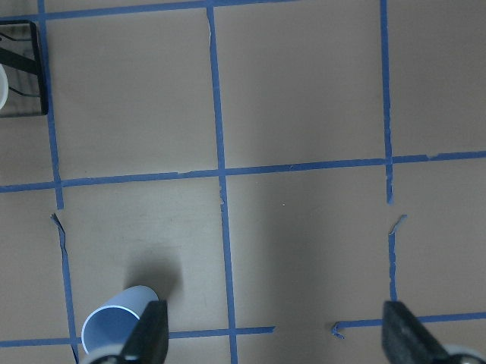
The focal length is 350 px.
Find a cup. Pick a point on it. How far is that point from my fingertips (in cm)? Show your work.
Where the fingertips would meet: pixel (272, 309), depth ≈ 16.0 cm
Cup: pixel (108, 326), depth ≈ 47.2 cm
Ahead = object depth - fingertip depth = 47.2 - 16.0 = 31.2 cm
Right of the fingertips ≈ -19.7 cm
Down from the fingertips ≈ 13.7 cm
Total distance = √(ahead² + right² + down²) = √(31.2² + (-19.7)² + 13.7²) = 39.4 cm
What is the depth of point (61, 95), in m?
0.51
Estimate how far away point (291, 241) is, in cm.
51.7
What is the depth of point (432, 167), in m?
0.51
